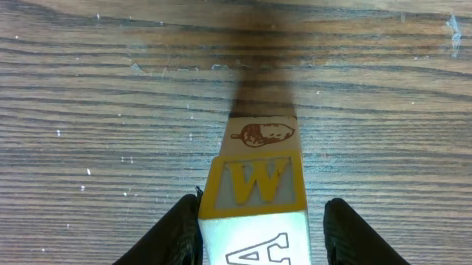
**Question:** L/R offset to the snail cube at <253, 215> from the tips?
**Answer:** In the left-right direction, the snail cube at <253, 215> is displaced from the claw by 4 mm left.

